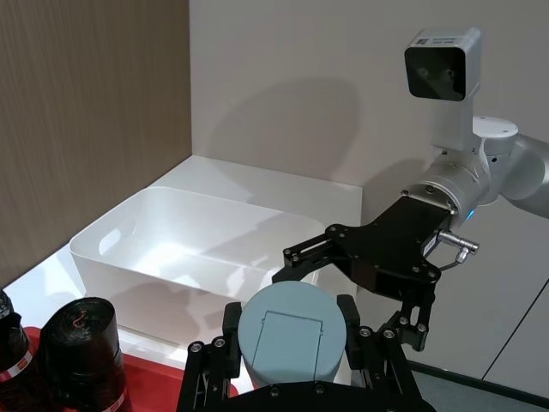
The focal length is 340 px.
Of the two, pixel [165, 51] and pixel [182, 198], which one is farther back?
pixel [165, 51]
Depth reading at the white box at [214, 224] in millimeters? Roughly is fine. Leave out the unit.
550
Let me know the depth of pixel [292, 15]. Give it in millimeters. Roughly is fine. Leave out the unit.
756
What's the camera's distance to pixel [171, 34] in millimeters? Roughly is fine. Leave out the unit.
758
